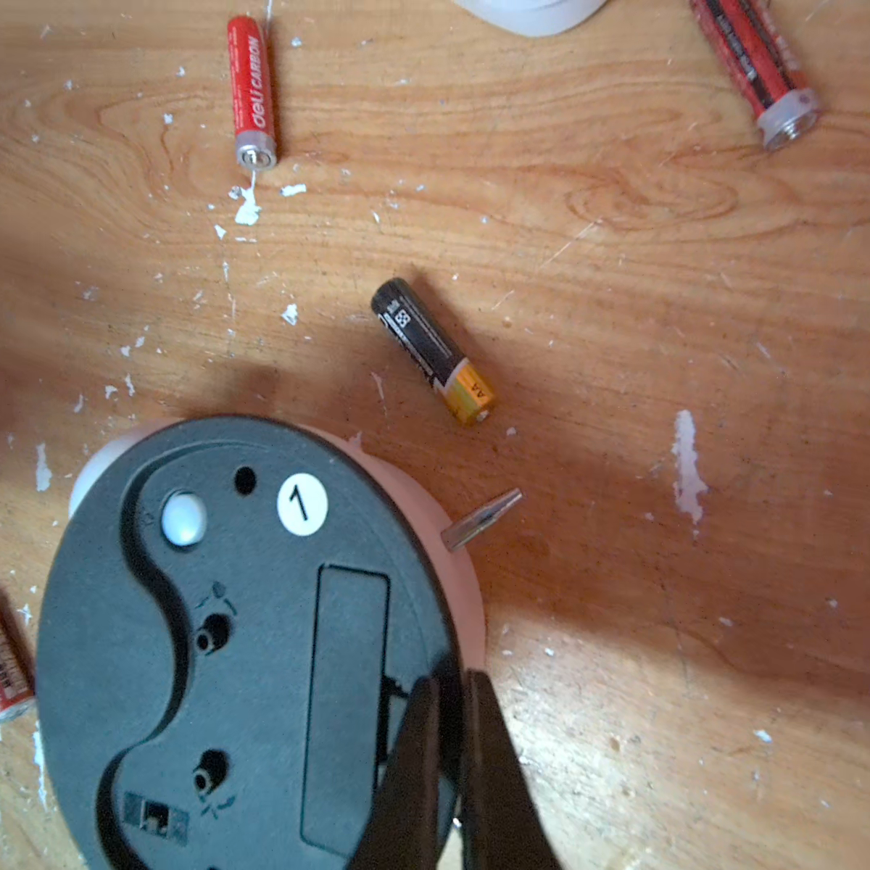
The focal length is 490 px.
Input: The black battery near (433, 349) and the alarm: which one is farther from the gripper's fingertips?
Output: The black battery
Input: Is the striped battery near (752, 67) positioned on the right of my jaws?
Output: Yep
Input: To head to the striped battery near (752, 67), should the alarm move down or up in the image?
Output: Up
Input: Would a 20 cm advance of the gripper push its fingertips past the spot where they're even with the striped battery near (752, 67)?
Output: Yep
